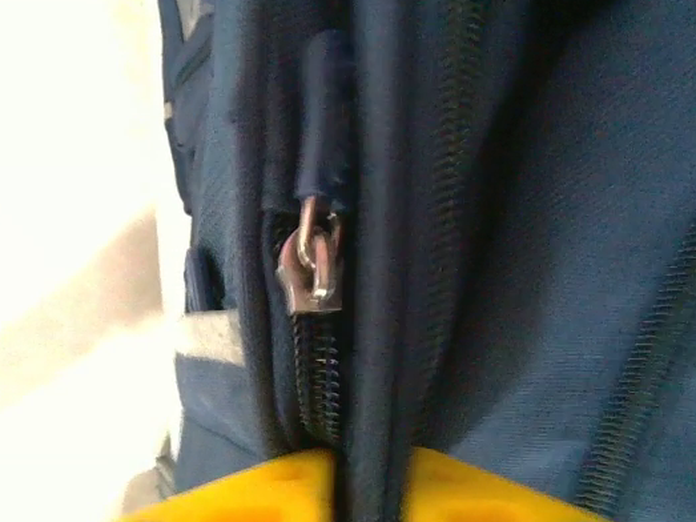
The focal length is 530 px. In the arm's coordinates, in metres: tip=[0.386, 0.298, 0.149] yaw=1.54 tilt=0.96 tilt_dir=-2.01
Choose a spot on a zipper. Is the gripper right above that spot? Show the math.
Zipper: pixel (666, 328)
Spot straight below the gripper: (559, 404)
Offset right in the picture ≈ 0.026 m
Offset up in the picture ≈ 0.025 m
Picture right, in the arm's axes = (cos(yaw), sin(yaw)) = (cos(1.54), sin(1.54)) = (0.031, 1.000)
Picture up, in the arm's axes = (-sin(yaw), cos(yaw)) = (-1.000, 0.031)
Move = offset right · picture right + offset up · picture up = 0.026 · (0.031, 1.000) + 0.025 · (-1.000, 0.031) = (-0.024, 0.027) m
Goal = tip + move = (0.386, 0.298) + (-0.024, 0.027) = (0.362, 0.325) m
Distance to move = √((-0.024)² + 0.027²) = 0.036 m
Lined up (within 0.02 m)? 0.036 ≥ 0.02, so no
